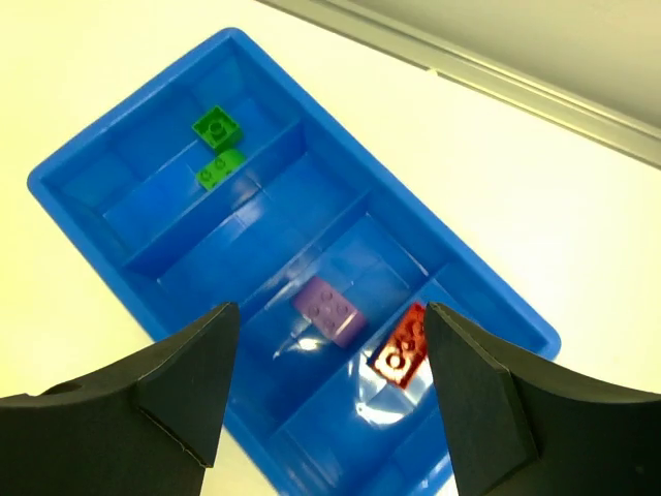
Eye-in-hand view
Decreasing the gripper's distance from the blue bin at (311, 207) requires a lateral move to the left.
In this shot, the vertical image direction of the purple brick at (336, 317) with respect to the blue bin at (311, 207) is down.
